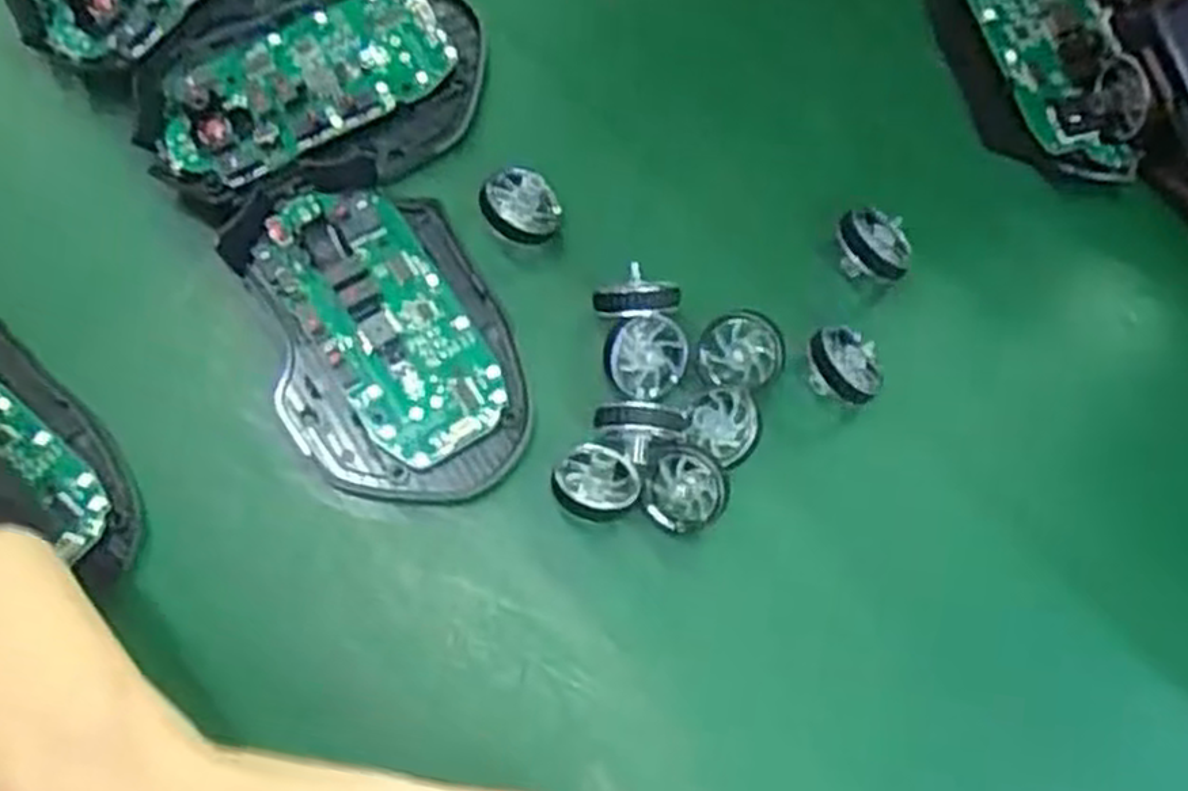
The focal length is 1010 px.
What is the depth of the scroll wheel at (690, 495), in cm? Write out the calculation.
Edges: (683, 442), (683, 536)
Actual size ≈ 2.8 cm
Size in the image = 536 − 442 = 94 px
Distance = focal length × actual size / size in the image = 1010 × 2.8 / 94 = 30.1 cm
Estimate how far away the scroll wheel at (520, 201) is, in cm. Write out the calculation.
Edges: (479, 205), (561, 205)
Actual size ≈ 2.7 cm
Size in the image = 561 − 479 = 82 px
Distance = focal length × actual size / size in the image = 1010 × 2.7 / 82 = 33.3 cm
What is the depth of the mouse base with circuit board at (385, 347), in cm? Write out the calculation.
Edges: (376, 190), (377, 501)
Actual size ≈ 9.7 cm
Size in the image = √((377 − 376)² + (501 − 190)²) = 311 px
Distance = focal length × actual size / size in the image = 1010 × 9.7 / 311 = 31.5 cm
